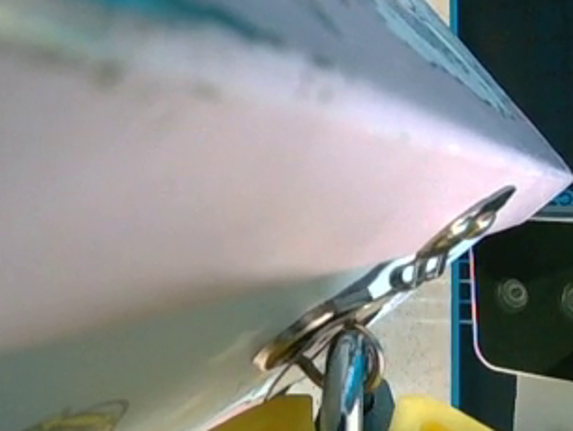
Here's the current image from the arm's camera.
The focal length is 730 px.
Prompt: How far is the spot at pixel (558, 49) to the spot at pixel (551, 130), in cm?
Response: around 7.7 centimetres

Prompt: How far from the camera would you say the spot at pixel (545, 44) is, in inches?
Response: around 26.1 inches

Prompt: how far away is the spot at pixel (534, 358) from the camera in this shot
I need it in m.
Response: around 0.184 metres

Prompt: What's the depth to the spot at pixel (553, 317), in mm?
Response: around 180 millimetres

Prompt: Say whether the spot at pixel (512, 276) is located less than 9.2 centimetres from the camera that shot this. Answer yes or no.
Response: no

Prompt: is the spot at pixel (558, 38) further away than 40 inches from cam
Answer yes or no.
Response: no

